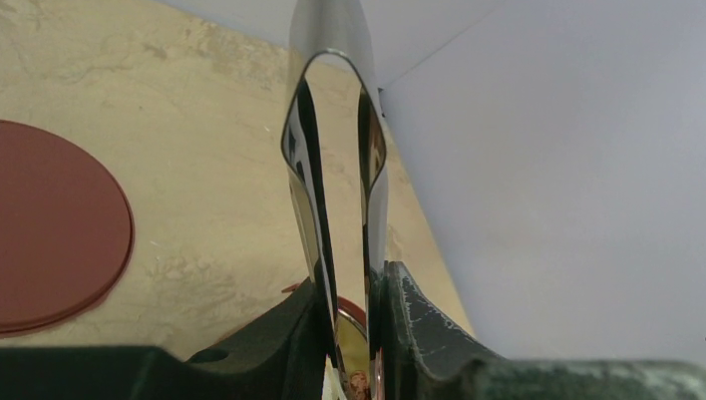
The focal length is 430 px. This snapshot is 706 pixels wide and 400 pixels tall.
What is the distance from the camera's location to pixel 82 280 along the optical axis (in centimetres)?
29.1

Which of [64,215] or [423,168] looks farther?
[423,168]

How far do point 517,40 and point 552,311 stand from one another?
0.434 m

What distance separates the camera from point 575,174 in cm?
62.0

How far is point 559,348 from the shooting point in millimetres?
635

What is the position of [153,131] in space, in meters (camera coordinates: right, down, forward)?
(-0.176, -0.061, 0.393)

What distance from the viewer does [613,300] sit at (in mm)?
590

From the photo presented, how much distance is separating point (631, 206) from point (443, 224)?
0.968ft

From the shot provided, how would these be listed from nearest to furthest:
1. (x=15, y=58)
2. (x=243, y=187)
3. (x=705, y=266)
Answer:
(x=15, y=58), (x=243, y=187), (x=705, y=266)

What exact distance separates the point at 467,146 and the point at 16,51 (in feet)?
1.949

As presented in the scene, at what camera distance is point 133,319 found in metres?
0.313

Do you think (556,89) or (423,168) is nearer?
(556,89)

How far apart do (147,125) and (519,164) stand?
0.529 m

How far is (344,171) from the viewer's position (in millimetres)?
597

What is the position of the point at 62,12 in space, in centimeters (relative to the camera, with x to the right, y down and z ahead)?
(-24.5, -15.8, 37.8)

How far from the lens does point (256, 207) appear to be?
0.446 meters

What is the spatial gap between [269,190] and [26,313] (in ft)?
0.796

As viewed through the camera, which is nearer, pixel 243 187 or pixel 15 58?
pixel 15 58

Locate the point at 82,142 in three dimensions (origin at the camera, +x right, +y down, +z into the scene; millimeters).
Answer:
(-206, -44, 341)

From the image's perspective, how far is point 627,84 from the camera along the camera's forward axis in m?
0.577

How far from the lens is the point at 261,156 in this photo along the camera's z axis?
484 millimetres

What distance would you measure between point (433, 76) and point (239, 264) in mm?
526

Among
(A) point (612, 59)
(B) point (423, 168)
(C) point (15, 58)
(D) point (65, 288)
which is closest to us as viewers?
(D) point (65, 288)
